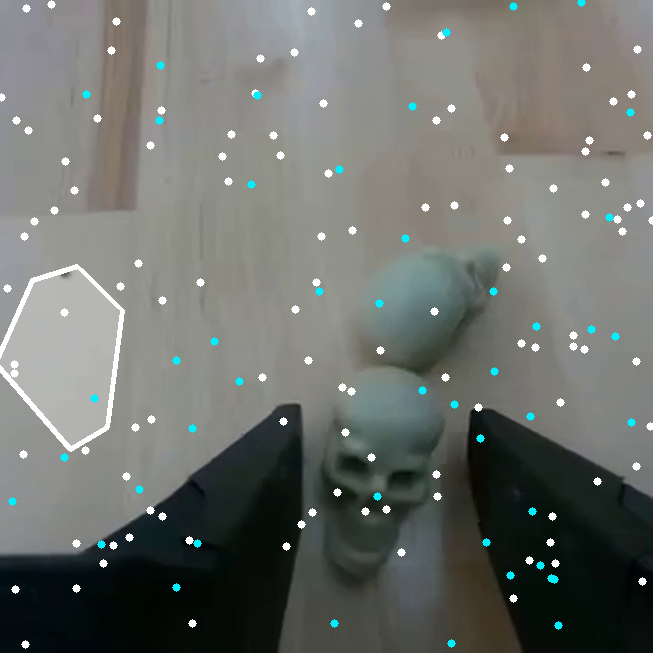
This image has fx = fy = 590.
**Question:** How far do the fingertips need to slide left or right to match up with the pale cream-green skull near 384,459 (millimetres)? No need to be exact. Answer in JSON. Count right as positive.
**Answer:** {"right_mm": -2}

